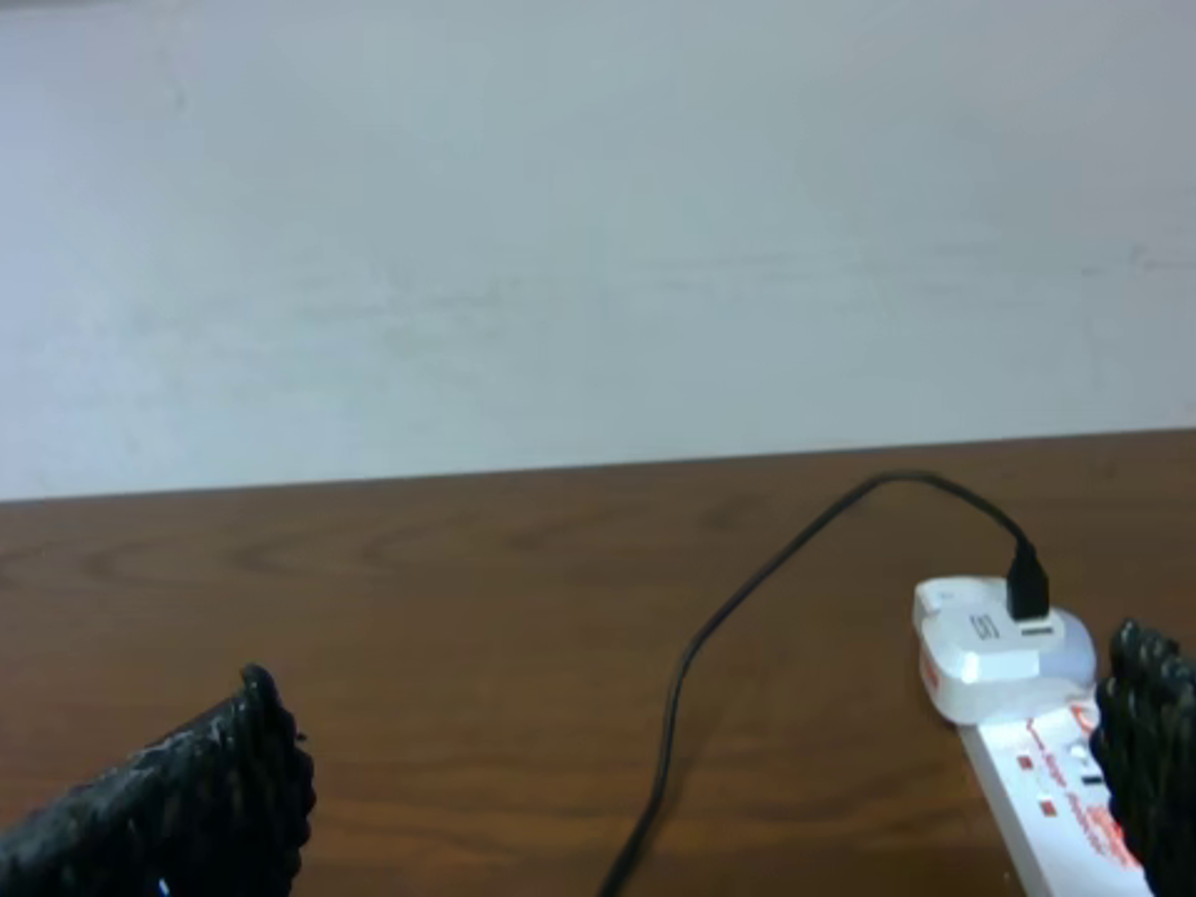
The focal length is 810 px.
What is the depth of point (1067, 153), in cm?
54.0
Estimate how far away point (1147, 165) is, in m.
0.542
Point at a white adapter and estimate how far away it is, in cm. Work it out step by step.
Position in the image: (1007, 664)
Endpoints: (920, 651), (1092, 651)
Size in the image = 1092 − 920 = 172 px
True size ≈ 7.0 cm
Distance = focal length × true size / size in the image = 810 × 7.0 / 172 = 33.0 cm
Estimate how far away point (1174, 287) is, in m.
0.579
